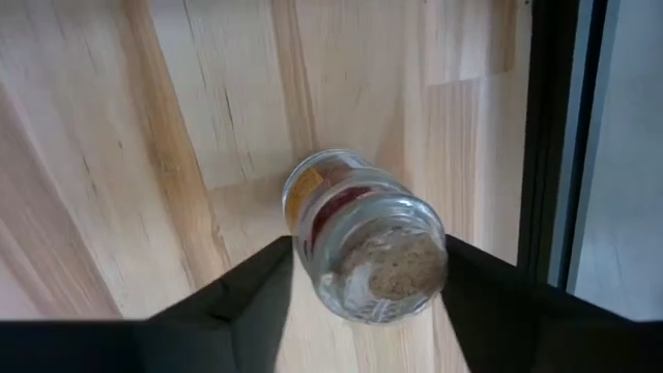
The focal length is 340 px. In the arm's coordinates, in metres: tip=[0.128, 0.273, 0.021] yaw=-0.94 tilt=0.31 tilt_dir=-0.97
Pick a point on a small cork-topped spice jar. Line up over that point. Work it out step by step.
Small cork-topped spice jar: at (367, 229)
Where the gripper would land: (365, 248)
Offset right in the image ≈ -0.009 m
Offset up in the image ≈ 0.019 m
Image right, in the arm's axes = (cos(yaw), sin(yaw)) = (cos(-0.94), sin(-0.94)) = (0.590, -0.808)
Image up, in the arm's axes = (-sin(yaw), cos(yaw)) = (0.808, 0.590)
Move = offset right × image right + offset up × image up = -0.009 × (0.590, -0.808) + 0.019 × (0.808, 0.590) = (0.010, 0.018) m
Goal = tip + move = (0.128, 0.273) + (0.010, 0.018) = (0.138, 0.291) m
Length of the move = √(0.010² + 0.018²) = 0.021 m
Lined up already (within 0.02 m)? 0.021 ≥ 0.02, so no
